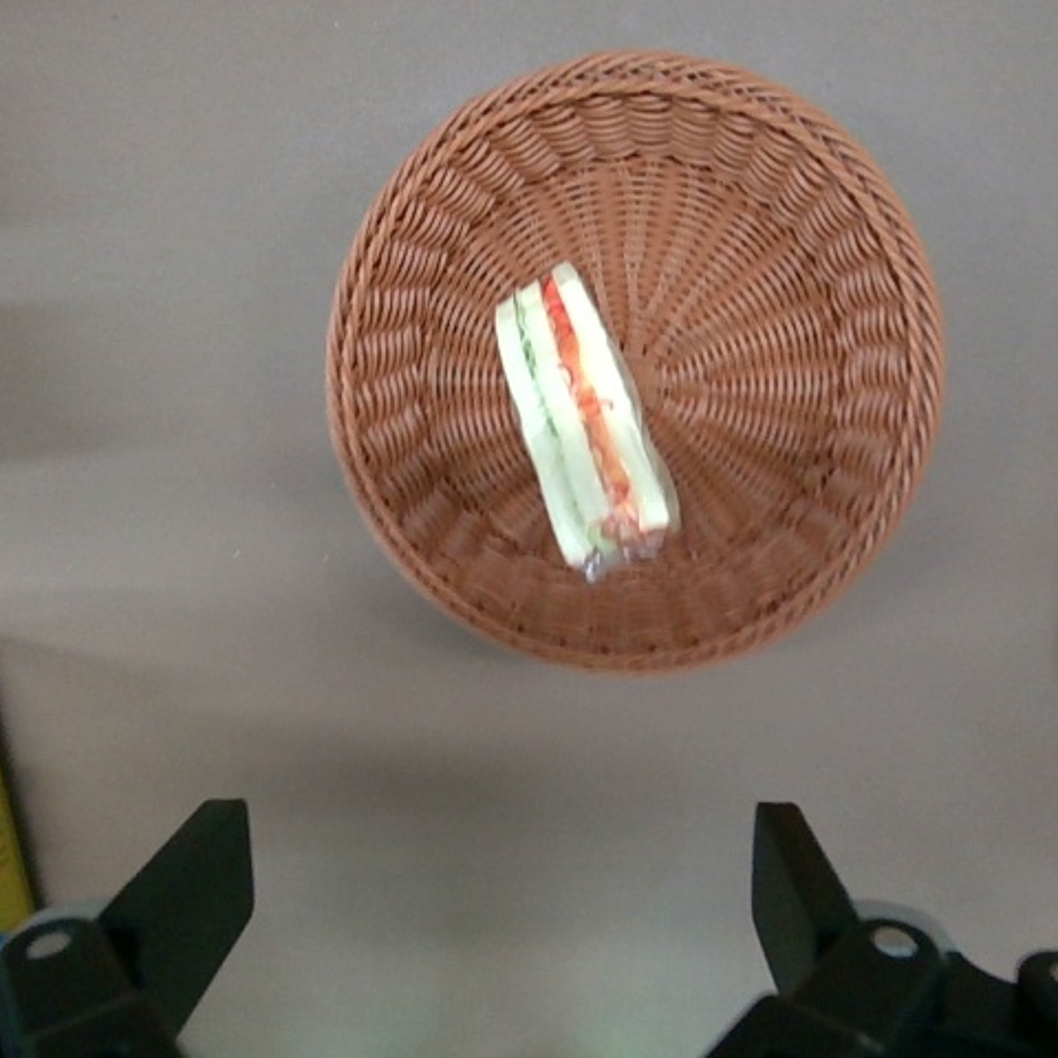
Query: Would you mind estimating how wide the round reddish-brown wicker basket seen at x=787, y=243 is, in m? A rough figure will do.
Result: Looks like 0.29 m.
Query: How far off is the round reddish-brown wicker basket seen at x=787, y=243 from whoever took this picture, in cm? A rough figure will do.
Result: Depth: 42 cm.
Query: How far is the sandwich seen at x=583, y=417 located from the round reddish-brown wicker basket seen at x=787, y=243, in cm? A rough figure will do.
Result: 15 cm or so.
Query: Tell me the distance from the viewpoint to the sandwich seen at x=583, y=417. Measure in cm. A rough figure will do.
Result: I'd estimate 37 cm.
